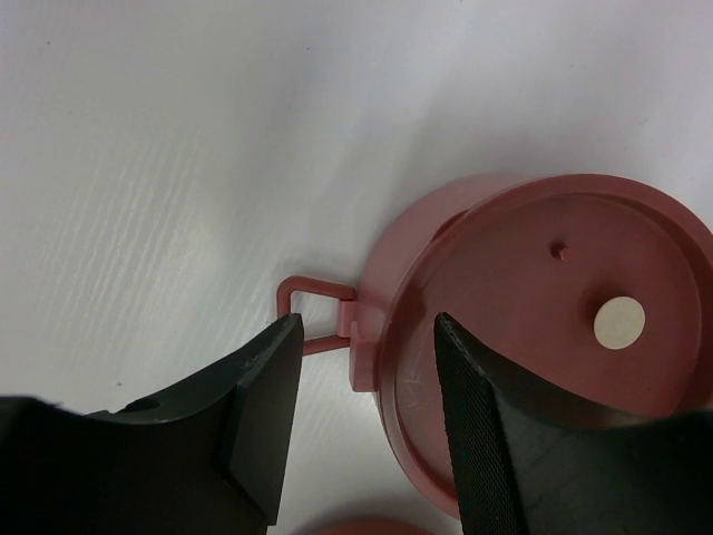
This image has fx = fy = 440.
[request] From this vantage point, how far off is the red lid seen at 526,270 (centimeters)? No need to be exact. Digits only.
[reply] 16
[request] Work out how far the gripper fingertips are from the looped handle seen at 345,294. Report lengths in centimeters. No need to be exact. Digits only.
[reply] 6
[request] Is the gripper lined up with the red lid seen at 526,270 to within 3.7 cm? Yes or no?
[reply] No
